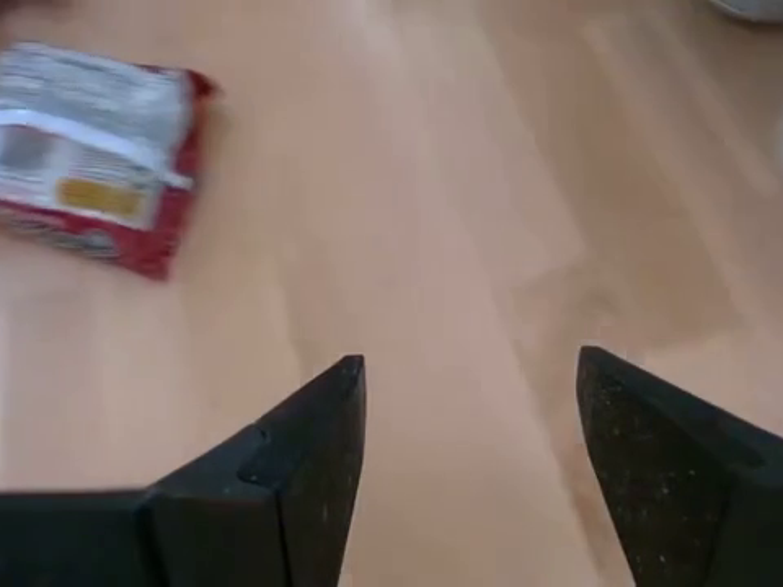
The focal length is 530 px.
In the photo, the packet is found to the left of the gripper.
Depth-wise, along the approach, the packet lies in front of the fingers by 16cm.
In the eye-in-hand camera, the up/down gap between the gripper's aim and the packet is 3cm up.
